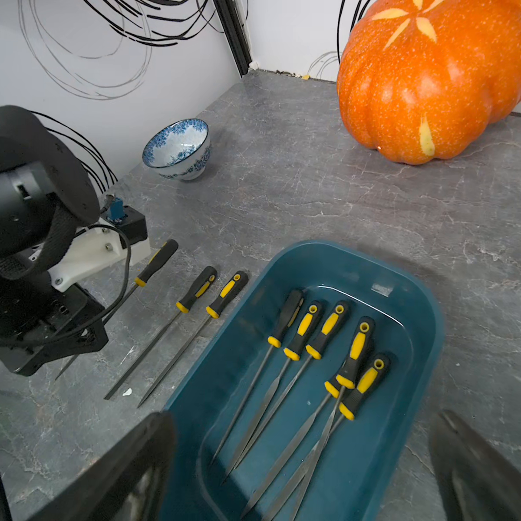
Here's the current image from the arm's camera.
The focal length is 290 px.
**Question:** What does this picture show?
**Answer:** A robot's wrist camera looks down on a grey marbled surface where several black-and-yellow-handled files lie in and beside a teal bin, with another robot arm at the left and a pumpkin and a bowl behind.

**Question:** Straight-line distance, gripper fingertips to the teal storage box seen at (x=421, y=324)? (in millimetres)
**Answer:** 193 millimetres.

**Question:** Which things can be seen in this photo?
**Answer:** A teal bin, files with black and yellow handles, a blue-and-white bowl, an orange pumpkin, black and white cables, a robot arm and gripper fingers are in view.

